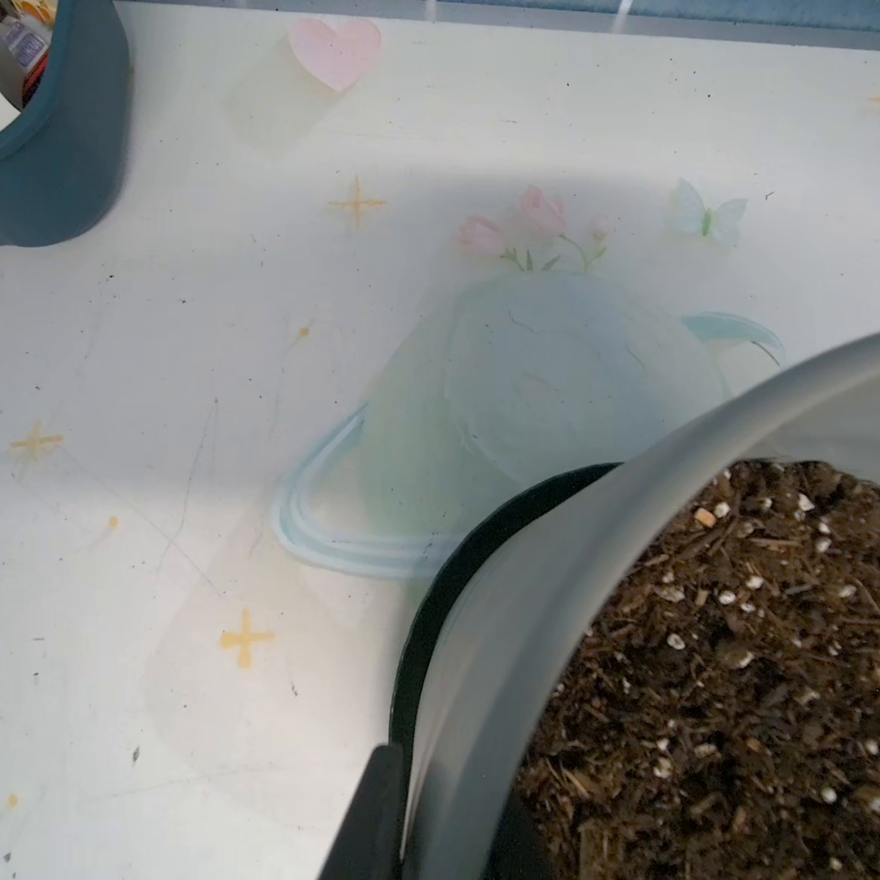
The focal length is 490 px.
Prompt: What is the current distance between the fingertips and the black saucer at pixel (428, 608)?
Response: Roughly 13.0 centimetres

